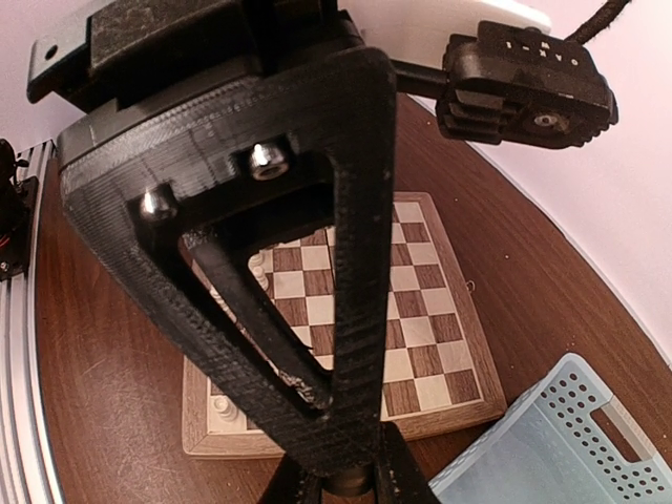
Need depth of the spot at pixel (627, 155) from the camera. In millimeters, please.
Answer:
371
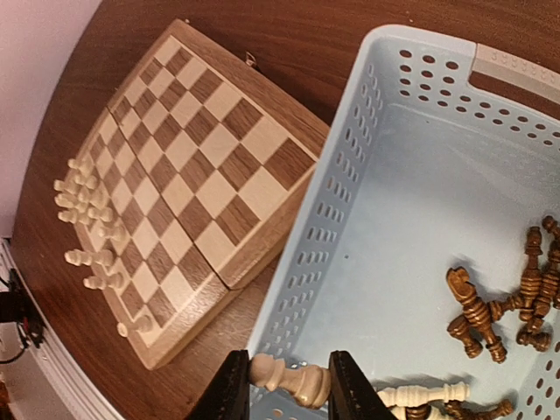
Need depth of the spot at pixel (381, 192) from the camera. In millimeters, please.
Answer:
216
